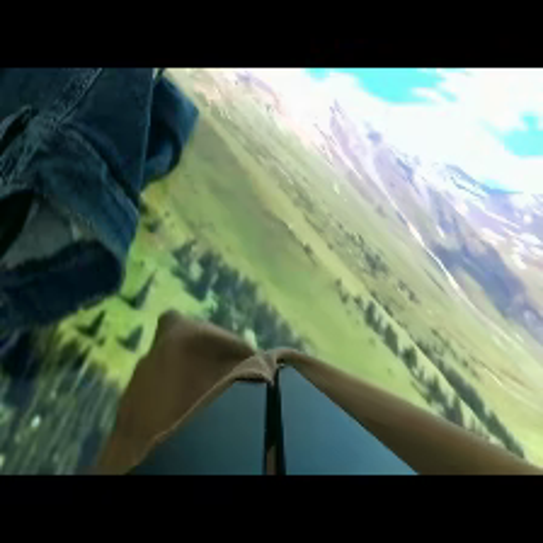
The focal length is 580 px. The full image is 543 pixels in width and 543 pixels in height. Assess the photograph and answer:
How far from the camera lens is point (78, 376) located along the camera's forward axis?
1.125 feet

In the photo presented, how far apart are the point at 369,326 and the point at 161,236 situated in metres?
0.161

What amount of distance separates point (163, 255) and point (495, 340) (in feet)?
0.823

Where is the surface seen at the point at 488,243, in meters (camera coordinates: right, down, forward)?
(0.194, -0.031, 0.482)

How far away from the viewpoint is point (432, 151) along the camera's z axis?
0.529 meters

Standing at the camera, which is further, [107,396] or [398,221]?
[398,221]

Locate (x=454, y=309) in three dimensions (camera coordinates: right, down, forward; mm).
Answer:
(151, 21, 439)

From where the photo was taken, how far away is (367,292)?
43.3 cm

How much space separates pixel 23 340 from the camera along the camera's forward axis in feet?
1.142

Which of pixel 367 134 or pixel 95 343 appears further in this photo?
pixel 367 134

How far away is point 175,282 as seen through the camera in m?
0.395

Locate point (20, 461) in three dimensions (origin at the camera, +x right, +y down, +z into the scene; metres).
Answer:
(-0.123, 0.096, 0.307)

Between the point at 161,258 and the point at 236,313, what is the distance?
66 millimetres

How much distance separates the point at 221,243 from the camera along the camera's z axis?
421 mm

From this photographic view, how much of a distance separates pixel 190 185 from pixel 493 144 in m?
0.304

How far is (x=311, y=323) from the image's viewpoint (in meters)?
0.402

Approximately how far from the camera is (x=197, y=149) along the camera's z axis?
0.464 meters

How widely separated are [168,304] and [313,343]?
101 millimetres

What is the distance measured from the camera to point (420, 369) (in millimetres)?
401

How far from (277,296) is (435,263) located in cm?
13.8

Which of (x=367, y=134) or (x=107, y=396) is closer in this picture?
(x=107, y=396)
